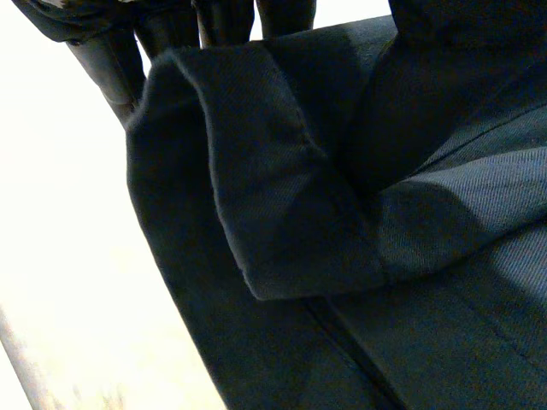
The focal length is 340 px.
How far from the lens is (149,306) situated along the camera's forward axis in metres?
0.608

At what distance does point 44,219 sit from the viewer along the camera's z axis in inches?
24.92

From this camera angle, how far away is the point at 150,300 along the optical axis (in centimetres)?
61.0

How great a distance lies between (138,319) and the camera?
0.605 metres

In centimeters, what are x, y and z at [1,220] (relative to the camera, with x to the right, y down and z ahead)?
(-51.8, 2.5, 63.0)

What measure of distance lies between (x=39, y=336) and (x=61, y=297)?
2.97 inches

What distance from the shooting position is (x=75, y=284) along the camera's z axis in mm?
615

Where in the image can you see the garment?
(342, 257)

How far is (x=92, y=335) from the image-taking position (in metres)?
0.600

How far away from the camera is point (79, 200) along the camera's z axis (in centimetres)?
63.9

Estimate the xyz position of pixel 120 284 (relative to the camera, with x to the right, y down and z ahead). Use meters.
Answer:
(-0.284, 0.142, 0.615)

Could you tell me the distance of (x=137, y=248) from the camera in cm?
62.5
